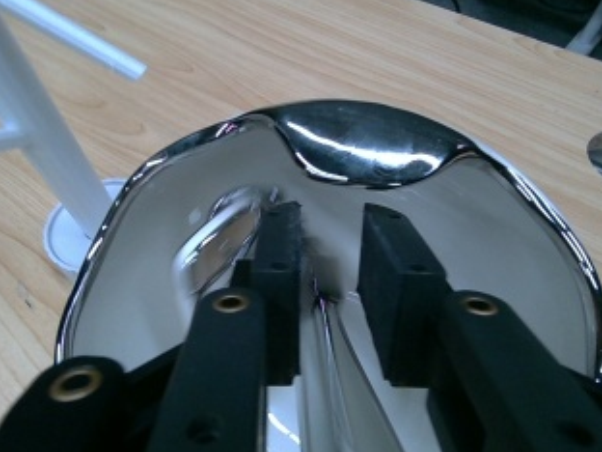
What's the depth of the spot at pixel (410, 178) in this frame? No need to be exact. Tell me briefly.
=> Estimated at 94 millimetres.
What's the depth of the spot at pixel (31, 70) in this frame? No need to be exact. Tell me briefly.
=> Estimated at 141 millimetres.
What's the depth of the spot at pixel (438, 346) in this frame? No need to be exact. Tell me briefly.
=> Estimated at 74 millimetres.
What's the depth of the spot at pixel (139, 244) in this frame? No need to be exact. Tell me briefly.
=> Estimated at 126 millimetres.
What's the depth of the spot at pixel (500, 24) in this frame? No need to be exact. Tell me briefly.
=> Estimated at 1380 millimetres.
